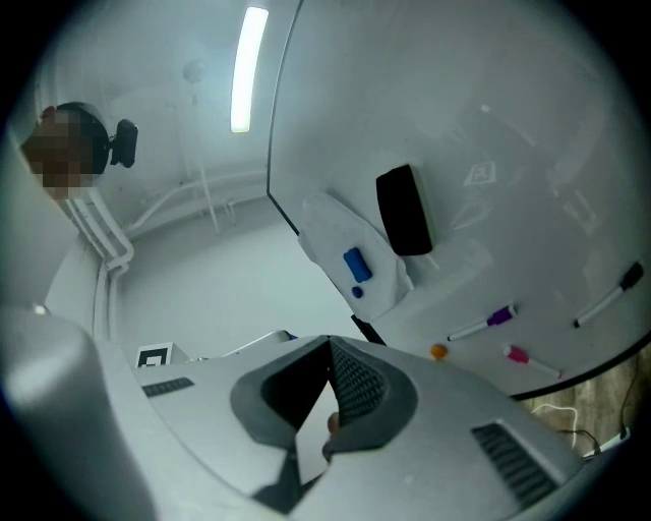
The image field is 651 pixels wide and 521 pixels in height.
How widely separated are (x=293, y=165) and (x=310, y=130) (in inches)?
4.63

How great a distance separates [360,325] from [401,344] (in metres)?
0.116

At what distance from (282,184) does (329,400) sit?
1507mm

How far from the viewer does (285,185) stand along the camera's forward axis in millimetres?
450

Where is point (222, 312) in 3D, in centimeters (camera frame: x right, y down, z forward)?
(-111.5, 54.2, 139.1)

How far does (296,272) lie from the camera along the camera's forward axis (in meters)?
1.859

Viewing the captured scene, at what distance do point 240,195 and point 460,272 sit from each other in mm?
2309

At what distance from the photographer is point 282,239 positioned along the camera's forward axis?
6.757 ft

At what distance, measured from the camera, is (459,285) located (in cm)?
17.0

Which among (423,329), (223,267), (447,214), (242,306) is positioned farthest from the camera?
(223,267)

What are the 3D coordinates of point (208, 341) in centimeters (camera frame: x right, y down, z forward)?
(-120.5, 80.3, 120.9)

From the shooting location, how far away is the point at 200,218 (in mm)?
1880

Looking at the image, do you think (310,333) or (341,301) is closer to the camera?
(310,333)

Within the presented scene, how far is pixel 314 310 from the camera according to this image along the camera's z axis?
166.4 cm

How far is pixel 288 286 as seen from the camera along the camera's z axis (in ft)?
5.688

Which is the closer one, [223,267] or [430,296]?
[430,296]

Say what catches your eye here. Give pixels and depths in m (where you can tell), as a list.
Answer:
- black pen (609, 296)
- purple-capped pen (485, 323)
- pink-capped pen (525, 358)
- orange magnet (437, 351): 0.218 m

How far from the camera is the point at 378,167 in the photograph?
0.662 ft
